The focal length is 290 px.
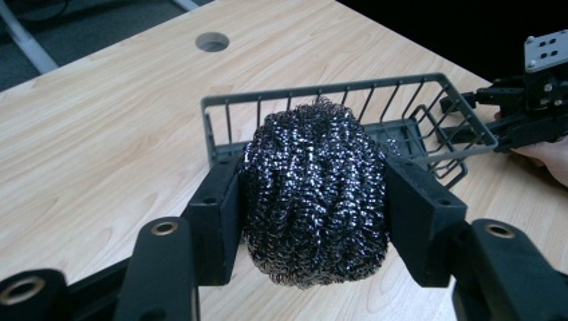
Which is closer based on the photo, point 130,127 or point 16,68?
point 130,127

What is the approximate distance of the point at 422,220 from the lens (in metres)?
0.074

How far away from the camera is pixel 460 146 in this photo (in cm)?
34.6

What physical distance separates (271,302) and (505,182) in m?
0.318

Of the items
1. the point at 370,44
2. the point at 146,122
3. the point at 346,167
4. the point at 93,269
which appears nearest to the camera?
the point at 346,167

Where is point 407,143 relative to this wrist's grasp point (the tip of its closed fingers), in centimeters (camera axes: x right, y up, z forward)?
(12.5, 2.4, 20.2)

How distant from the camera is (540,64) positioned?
279 mm

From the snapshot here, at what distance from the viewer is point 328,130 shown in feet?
0.305

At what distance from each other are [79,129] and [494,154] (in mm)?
511

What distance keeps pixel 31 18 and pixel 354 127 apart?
1932 mm

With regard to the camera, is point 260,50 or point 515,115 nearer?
point 515,115

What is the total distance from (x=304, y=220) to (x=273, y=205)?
0.010 metres

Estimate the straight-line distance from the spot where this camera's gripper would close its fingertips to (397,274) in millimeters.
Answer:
211

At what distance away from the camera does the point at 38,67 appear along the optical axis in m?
1.192

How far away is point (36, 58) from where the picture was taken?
121.5cm

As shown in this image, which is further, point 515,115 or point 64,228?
point 515,115

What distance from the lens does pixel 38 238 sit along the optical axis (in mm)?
257

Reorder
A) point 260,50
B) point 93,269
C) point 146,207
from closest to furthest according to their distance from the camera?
point 93,269, point 146,207, point 260,50

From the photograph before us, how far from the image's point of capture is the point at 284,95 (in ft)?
0.811

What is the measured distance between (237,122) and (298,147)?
0.272 meters

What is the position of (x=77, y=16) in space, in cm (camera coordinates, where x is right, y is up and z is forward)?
(-103.8, 72.5, 145.0)

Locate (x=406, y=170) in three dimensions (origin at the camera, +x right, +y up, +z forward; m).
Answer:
(0.037, -0.003, 0.087)

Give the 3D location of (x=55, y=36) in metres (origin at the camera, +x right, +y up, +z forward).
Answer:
(-1.067, 0.581, 1.352)

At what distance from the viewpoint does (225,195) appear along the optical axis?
79mm

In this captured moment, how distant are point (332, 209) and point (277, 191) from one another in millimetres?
17

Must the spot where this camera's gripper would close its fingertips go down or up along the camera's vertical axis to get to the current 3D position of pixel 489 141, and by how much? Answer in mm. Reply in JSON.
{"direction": "up", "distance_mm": 23}

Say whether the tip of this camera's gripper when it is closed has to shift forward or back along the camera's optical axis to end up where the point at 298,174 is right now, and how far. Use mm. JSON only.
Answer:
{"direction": "back", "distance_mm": 26}
